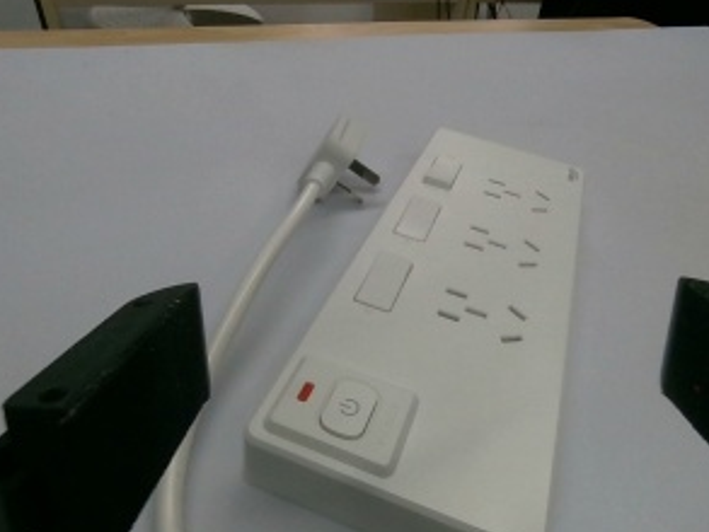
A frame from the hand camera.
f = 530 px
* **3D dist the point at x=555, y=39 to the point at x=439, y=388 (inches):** 18.9
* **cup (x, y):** not in the image
